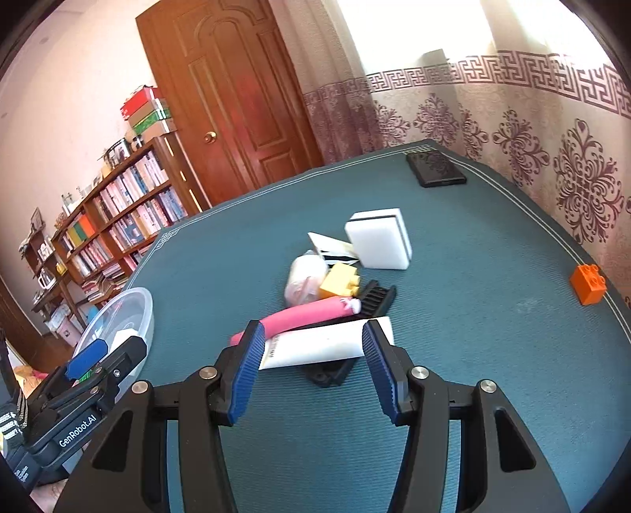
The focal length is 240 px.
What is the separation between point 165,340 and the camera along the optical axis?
25.5 cm

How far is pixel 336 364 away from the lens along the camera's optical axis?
0.159m

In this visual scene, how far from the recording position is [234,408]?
0.216 ft

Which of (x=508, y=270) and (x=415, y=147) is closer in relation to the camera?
(x=508, y=270)

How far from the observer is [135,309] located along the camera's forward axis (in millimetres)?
310

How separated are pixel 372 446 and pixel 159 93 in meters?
1.636

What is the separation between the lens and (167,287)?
355mm

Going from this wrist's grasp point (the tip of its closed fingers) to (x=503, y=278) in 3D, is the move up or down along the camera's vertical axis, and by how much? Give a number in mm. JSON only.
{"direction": "up", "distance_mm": 23}

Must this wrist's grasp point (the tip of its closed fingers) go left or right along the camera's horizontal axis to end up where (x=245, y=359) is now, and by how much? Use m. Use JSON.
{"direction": "left", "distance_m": 0.027}

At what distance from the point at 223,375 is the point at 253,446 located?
0.373 feet

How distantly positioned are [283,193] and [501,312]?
0.429 meters

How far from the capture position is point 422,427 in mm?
51

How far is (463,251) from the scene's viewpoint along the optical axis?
0.212m

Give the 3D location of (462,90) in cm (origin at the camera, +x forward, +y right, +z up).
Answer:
(26.0, 24.7, 28.3)

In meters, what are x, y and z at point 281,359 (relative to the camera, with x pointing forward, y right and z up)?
(0.159, -0.021, -0.067)

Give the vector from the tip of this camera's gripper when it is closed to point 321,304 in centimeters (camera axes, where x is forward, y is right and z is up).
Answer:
(4.3, 0.6, 0.7)

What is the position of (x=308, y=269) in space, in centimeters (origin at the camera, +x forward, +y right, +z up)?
(21.6, -0.3, -0.5)

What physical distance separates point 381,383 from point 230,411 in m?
0.055

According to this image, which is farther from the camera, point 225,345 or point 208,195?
point 208,195

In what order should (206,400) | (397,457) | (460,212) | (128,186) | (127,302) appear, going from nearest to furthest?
(206,400) < (397,457) < (460,212) < (127,302) < (128,186)

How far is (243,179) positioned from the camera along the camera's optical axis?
1316 millimetres

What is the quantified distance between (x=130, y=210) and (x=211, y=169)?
615 millimetres

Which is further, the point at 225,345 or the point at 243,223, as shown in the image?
the point at 243,223

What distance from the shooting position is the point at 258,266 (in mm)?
309

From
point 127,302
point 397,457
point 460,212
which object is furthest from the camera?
point 127,302

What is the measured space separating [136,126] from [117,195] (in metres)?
0.482

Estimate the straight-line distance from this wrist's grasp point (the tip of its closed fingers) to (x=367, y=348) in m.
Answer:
0.033
